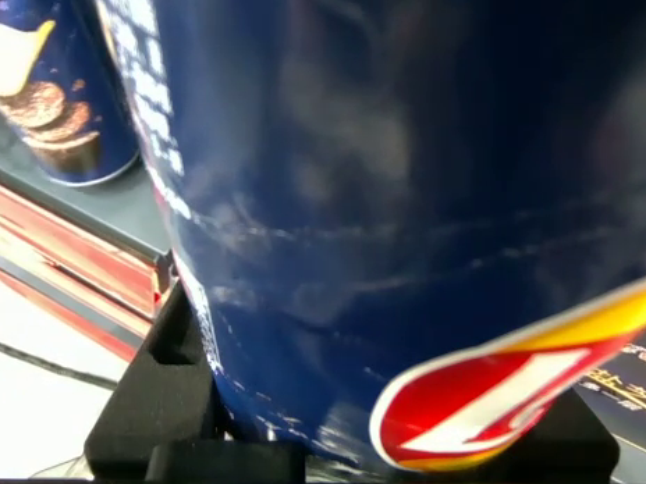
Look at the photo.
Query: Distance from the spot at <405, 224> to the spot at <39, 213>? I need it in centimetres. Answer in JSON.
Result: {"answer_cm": 32.8}
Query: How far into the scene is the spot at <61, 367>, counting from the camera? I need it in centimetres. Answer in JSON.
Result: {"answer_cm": 110.8}
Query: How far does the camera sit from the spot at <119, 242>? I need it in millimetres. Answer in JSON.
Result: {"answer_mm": 289}
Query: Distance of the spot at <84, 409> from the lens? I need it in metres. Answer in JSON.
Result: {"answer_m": 1.095}
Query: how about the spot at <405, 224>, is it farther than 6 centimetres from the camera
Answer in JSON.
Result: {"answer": false}
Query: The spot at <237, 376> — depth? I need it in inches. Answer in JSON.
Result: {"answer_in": 2.6}
